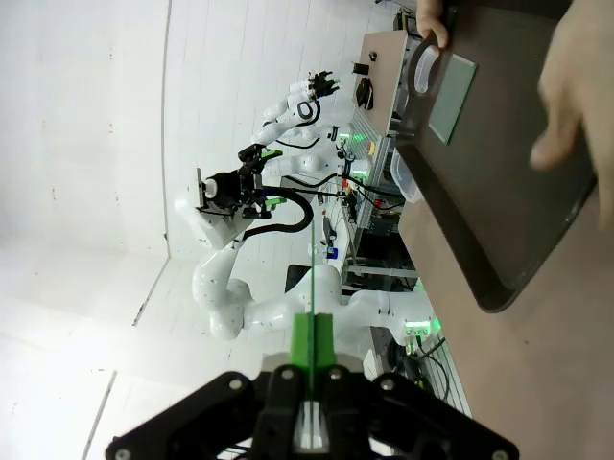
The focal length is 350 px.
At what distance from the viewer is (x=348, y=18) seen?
97.16 inches

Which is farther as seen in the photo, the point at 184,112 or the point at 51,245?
the point at 51,245

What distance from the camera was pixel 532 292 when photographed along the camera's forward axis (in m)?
0.42

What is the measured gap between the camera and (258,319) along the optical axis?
1.08 meters

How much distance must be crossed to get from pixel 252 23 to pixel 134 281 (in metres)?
2.79

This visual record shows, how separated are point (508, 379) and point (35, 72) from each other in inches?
164.05

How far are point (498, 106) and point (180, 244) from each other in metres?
3.68

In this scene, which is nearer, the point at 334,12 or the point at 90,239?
the point at 334,12

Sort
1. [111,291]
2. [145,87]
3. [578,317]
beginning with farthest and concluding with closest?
[111,291]
[145,87]
[578,317]

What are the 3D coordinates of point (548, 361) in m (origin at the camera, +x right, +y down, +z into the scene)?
(0.325, 0.166, 0.360)

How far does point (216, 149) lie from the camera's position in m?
3.06

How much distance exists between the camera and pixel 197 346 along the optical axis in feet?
9.36

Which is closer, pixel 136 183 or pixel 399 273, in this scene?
pixel 399 273

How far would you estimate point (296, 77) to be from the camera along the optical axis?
2.74m

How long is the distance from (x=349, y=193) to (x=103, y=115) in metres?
2.51

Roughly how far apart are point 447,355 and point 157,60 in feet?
10.06

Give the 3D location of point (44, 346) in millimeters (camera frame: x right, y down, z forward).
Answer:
(-2374, 974, 2348)

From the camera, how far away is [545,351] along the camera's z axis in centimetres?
37.1

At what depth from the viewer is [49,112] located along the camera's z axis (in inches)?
105.46

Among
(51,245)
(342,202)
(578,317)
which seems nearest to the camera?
(578,317)

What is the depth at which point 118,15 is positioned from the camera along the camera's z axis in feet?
7.44

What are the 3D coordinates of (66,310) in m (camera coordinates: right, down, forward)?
(-2.372, 0.712, 2.755)

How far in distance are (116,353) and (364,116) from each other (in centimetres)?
275.4
